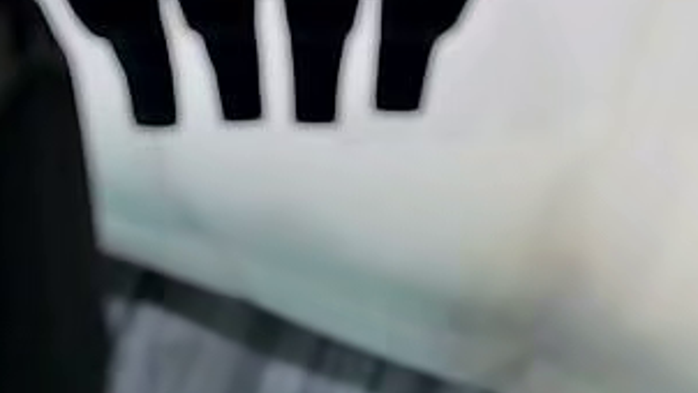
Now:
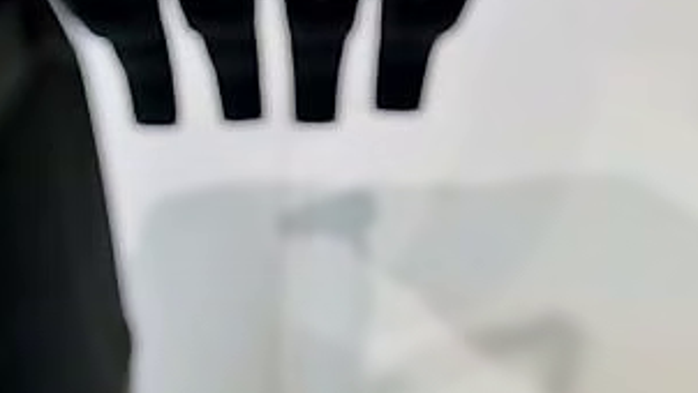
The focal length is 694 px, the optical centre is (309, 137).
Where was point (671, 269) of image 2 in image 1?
[485, 21]
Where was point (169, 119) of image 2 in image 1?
on the gripper
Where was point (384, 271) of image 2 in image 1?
out of view
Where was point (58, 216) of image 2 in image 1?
on the gripper
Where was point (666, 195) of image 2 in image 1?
out of view
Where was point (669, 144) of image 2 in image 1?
out of view
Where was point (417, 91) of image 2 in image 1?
on the gripper
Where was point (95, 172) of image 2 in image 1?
on the gripper
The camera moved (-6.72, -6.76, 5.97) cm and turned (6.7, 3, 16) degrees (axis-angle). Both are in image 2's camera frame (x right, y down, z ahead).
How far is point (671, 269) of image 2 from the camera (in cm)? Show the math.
Match in image 1: (485, 21)
Lens distortion: small
Corrected for the turn = (485, 21) rotated by (-6.7, -3, -16) degrees = (418, 65)
Parallax in x = 418 - 671 = -253 px
Pixels from centre = 418 - 309 = 109 px
Depth = (focal length * move right - pixels from centre * move ahead) / parallax = (694 * (-6.72) - 109 * 5.97) / (-253) = (-4663.68 - 650.73) / (-253) = -5314.41 / (-253) = 21.0 cm
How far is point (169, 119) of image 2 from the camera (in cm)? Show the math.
Match in image 1: it moves with the camera, so can't triangulate
Depth by eye ≈ 13.9 cm
